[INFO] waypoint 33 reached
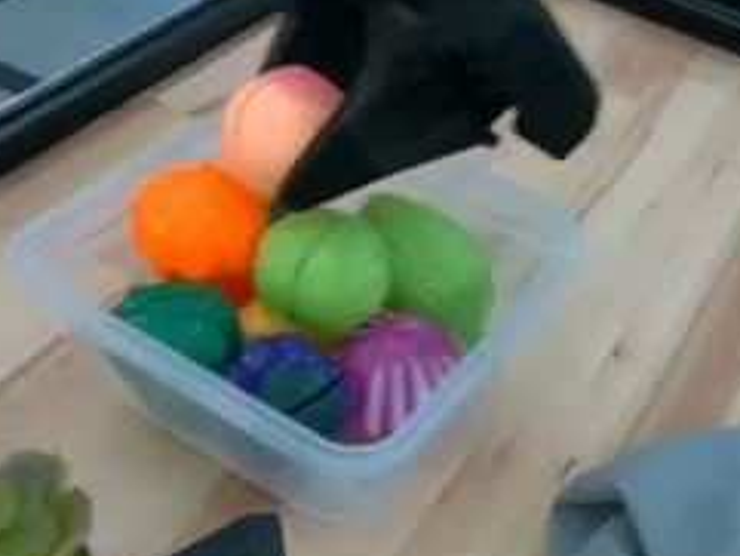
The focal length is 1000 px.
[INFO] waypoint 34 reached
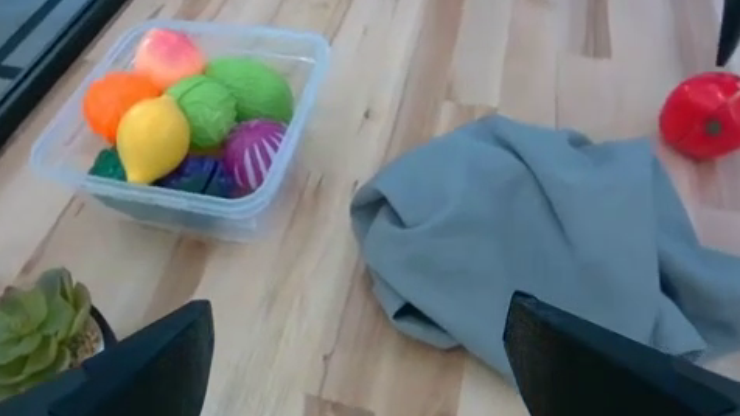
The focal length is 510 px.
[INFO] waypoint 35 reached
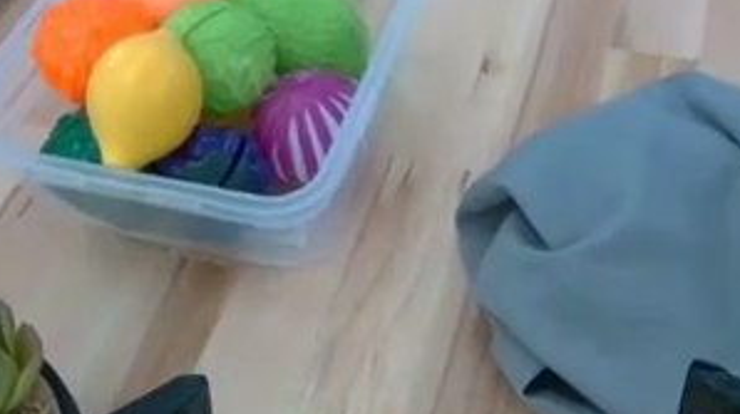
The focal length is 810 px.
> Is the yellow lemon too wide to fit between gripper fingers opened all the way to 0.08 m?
No
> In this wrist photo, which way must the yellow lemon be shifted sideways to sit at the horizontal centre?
right
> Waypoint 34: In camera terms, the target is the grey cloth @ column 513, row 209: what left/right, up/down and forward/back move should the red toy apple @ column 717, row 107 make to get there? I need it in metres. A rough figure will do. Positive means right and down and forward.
(-0.15, 0.07, -0.03)
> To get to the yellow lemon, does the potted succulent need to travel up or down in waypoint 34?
up
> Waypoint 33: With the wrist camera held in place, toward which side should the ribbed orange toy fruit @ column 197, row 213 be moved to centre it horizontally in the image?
right
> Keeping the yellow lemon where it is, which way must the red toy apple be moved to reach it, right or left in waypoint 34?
left
